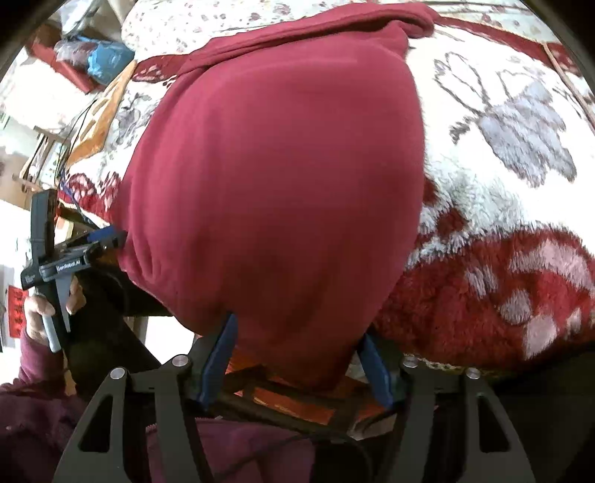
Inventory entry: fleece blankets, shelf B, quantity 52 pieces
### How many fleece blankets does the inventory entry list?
The entry lists 52 pieces.

### Can you tell me which is farther away, the point at column 473, row 182 or the point at column 153, row 271? Answer in a sentence.
I'd go with the point at column 153, row 271.

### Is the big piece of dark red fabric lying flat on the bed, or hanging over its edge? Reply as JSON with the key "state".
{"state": "hanging over the edge"}

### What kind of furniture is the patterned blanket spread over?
A bed

### Could you estimate how far the garment seen at column 282, row 185 is from the camera in m? Tell me briefly.
Around 0.120m.

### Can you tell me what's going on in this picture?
A dark red piece of fabric hangs over the edge of a bed with a patterned fuzzy blanket, in front of black gripper jaws, while a person's hand holds another black gripper device at the left.

